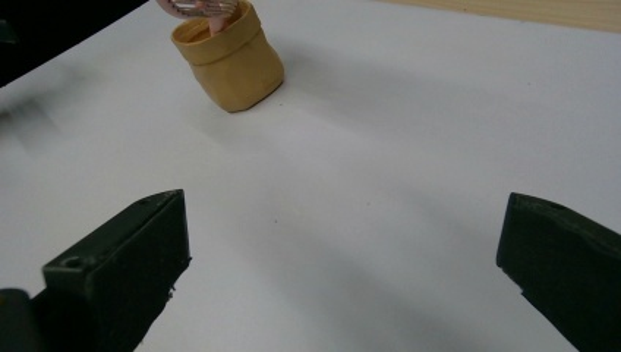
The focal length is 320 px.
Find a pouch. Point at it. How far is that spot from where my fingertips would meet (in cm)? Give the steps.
Where the fingertips would meet: at (335, 200), depth ≈ 11.2 cm
Pouch: at (232, 63), depth ≈ 27.4 cm
Forward = object depth − fingertip depth = 27.4 − 11.2 = 16.2 cm
Right of the fingertips ≈ -7.6 cm
Down from the fingertips ≈ -10.6 cm
Total distance = √(forward² + right² + down²) = √(16.2² + (-7.6)² + (-10.6)²) = 20.8 cm
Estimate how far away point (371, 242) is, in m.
0.20
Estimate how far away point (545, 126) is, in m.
0.22
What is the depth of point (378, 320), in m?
0.17
